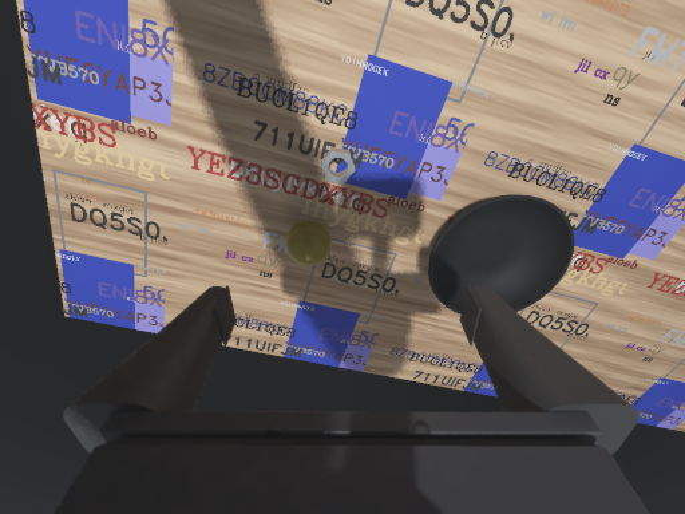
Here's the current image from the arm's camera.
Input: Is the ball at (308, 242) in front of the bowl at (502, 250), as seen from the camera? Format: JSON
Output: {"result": true}
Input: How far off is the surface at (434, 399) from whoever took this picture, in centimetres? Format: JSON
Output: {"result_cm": 185.0}
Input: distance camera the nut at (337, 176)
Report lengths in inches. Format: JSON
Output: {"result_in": 11.8}
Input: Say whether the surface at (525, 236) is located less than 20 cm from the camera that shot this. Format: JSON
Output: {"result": false}
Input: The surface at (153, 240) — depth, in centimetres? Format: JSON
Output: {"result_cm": 33.9}
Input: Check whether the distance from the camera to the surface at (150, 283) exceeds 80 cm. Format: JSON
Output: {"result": false}
